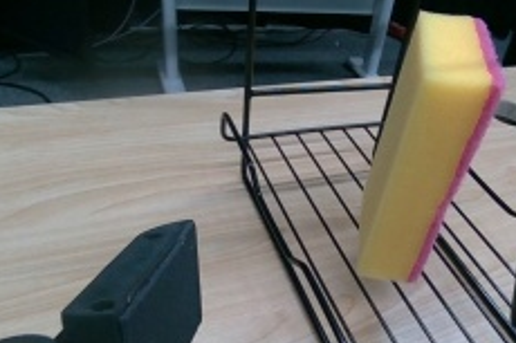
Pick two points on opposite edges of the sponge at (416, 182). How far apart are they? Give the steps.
Physical size ≈ 12.4 cm
Edge pixels: (384, 279), (472, 18)
Apparent size = √((472 - 384)² + (279 - 18)²) = 275 px
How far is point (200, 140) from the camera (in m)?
0.362
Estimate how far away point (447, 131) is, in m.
0.183
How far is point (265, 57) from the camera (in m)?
1.892
